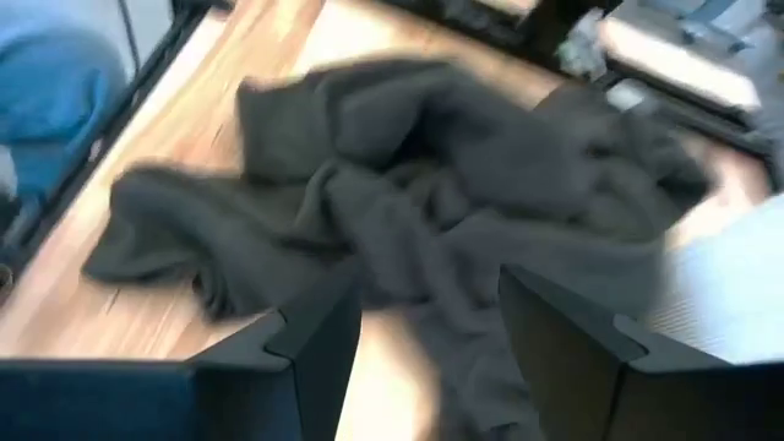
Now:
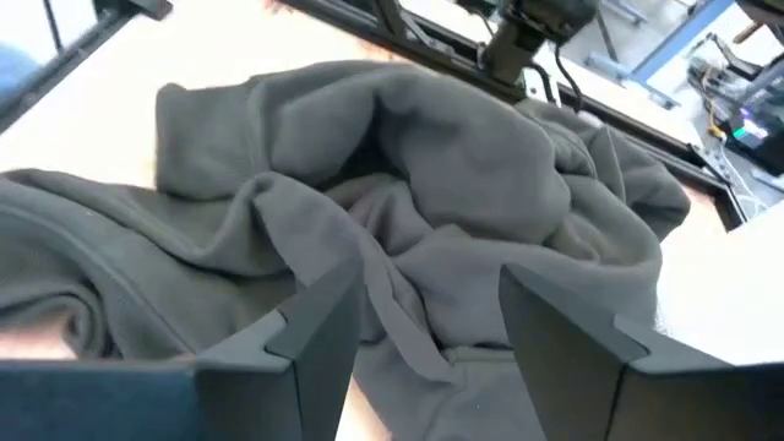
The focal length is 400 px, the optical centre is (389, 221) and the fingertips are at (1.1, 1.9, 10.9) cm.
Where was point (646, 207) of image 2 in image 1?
[671, 183]
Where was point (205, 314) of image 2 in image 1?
[294, 277]
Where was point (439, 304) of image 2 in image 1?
[477, 273]
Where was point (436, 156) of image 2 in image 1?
[475, 148]
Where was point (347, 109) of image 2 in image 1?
[398, 108]
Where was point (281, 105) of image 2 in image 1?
[341, 103]
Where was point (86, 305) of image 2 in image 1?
[206, 270]
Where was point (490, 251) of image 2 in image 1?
[520, 232]
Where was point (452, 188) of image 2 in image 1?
[489, 176]
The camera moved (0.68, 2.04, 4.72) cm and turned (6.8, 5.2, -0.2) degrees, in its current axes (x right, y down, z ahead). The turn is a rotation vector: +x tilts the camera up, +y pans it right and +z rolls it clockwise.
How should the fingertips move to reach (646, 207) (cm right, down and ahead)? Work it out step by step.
Same point in image 1: (671, 183)
Lens distortion: small
With the camera's turn undone = (671, 183) rotated by (-6.8, -5.2, 0.2) degrees = (619, 232)
Disparity in x = 619 - 646 = -27 px
Pixels from centre = 619 - 389 = 230 px
Depth = (focal length · move right - pixels from centre · move ahead) / disparity = (400 · 0.68 - 230 · 4.72) / (-27) = (272 - 1085.6) / (-27) = -813.6 / (-27) = 30.1 cm
Right of the camera ≈ 19.6 cm
Down from the camera ≈ -1.0 cm
Offset = (right, down, depth) - fingertips = (19.6, -1.0, 30.1) - (1.1, 1.9, 10.9) = (18.5, -2.9, 19.2) cm
If I closed now, would that point be between the fingertips? no
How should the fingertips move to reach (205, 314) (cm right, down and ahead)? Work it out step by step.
Same point in image 1: (294, 277)
Lens distortion: small
With the camera's turn undone = (294, 277) rotated by (-6.8, -5.2, 0.2) degrees = (251, 328)
Disparity in x = 251 - 205 = 46 px
Pixels from centre = 251 - 389 = -138 px
Depth = (focal length · move right - pixels from centre · move ahead) / disparity = (400 · 0.68 - (-138) · 4.72) / 46 = (272 - (-651.36)) / 46 = 923.36 / 46 = 20.1 cm
Right of the camera = (x - centre x) · depth / focal length = (205 - 389) · 20.1 / 400 = -9.2 cm
Down from the camera = (y - centre y) · depth / focal length = (314 - 221) · 20.1 / 400 = 4.7 cm
Offset = (right, down, depth) - fingertips = (-9.2, 4.7, 20.1) - (1.1, 1.9, 10.9) = (-10.3, 2.8, 9.2) cm
If I closed now, would that point be between the fingertips? no
